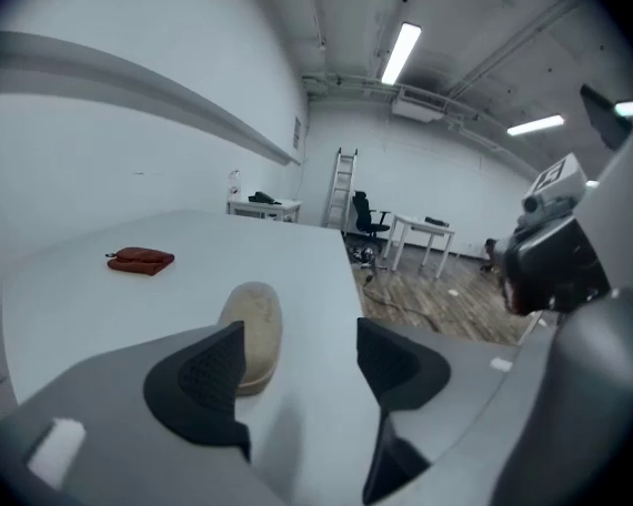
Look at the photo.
Q1. Between the surface at [230, 393] and the surface at [378, 137], what's the distance? Answer in m.
A1. 3.62 m

Q2. Where along the depth axis is the surface at [230, 393], counting from the camera? Answer in m.
A2. 0.07 m

Q3. Let me know the depth of the surface at [203, 159]. Answer in m.
A3. 0.93 m

Q4. What's the depth of the surface at [263, 131] in this frame? Answer in m.
A4. 1.38 m

Q5. Give me the depth of the surface at [378, 137]. Answer in m.
A5. 2.65 m

Q6. need distance the surface at [203, 159] to the surface at [291, 209]
Answer in m.
A6. 0.91 m

